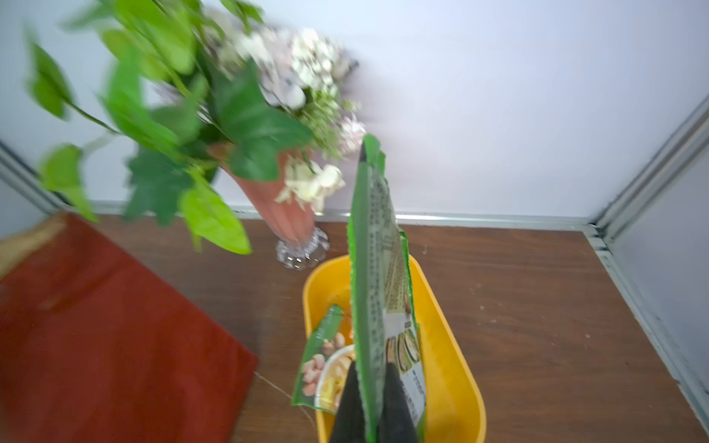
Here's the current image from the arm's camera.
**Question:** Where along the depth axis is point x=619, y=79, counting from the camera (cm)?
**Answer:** Roughly 33.9 cm.

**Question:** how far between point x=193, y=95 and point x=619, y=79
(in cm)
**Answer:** Roughly 51.2 cm.

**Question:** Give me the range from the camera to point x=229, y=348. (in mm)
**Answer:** Roughly 315 mm.

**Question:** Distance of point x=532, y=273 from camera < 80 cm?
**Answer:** Yep.

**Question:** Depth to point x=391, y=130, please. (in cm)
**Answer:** Roughly 41.6 cm.

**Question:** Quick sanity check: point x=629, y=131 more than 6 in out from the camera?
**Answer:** Yep.

